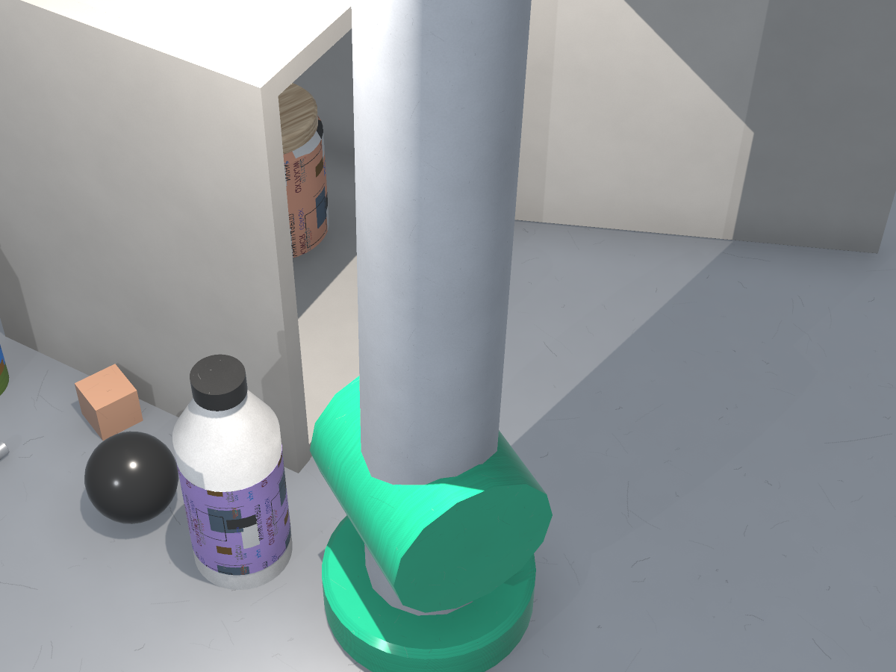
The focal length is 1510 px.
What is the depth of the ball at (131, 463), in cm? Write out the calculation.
Physical span ~ 5.5 cm
Opposite edges: (131, 431), (131, 523)
Span in pixels = 523 - 431 = 92 px
Distance from the camera = focal length * physical span / span in pixels = 1510 * 5.5 / 92 = 90.3 cm
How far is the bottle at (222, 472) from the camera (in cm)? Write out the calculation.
Physical span ~ 5.9 cm
Opposite edges: (179, 478), (283, 465)
Span in pixels = sqrt((283 - 179)**2 + (478 - 465)**2) = 105 px
Distance from the camera = focal length * physical span / span in pixels = 1510 * 5.9 / 105 = 84.8 cm
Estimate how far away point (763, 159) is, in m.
1.067
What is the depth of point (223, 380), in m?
0.810
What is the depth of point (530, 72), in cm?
104.0
